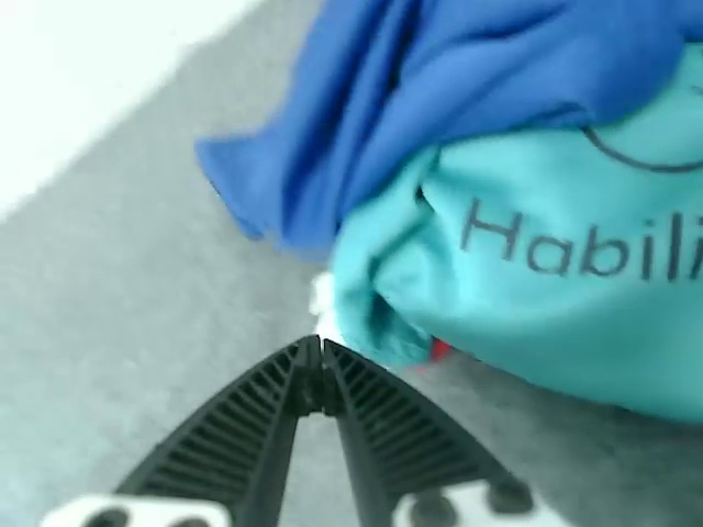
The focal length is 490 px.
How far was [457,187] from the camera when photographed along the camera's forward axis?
0.17 metres

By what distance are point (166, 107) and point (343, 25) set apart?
279 mm

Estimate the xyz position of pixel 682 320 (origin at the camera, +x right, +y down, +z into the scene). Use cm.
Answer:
(9.0, 1.5, 13.5)

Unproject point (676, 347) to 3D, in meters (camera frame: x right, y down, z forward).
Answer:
(0.091, 0.023, 0.139)

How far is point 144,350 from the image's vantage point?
30.9 centimetres

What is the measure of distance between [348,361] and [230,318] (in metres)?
0.18

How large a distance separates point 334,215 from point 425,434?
4.84 inches

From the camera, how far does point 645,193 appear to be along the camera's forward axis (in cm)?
14.4

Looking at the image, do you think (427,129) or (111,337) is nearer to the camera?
(427,129)

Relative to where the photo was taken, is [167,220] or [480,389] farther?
[167,220]

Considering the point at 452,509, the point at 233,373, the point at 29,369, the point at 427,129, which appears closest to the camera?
the point at 452,509

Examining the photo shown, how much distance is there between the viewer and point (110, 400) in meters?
0.31

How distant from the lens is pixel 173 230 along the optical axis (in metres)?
0.34

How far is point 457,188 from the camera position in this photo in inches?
6.55

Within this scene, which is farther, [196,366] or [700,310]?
[196,366]

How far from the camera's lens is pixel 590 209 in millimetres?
151

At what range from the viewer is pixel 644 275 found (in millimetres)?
134

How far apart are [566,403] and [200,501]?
148mm

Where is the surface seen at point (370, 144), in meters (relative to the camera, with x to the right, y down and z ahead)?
(0.008, -0.044, 0.183)

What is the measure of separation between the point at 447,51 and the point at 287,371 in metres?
0.11

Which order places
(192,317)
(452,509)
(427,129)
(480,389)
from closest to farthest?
1. (452,509)
2. (427,129)
3. (480,389)
4. (192,317)

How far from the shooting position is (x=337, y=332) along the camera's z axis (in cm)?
18.4

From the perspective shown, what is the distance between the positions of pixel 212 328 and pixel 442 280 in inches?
6.67
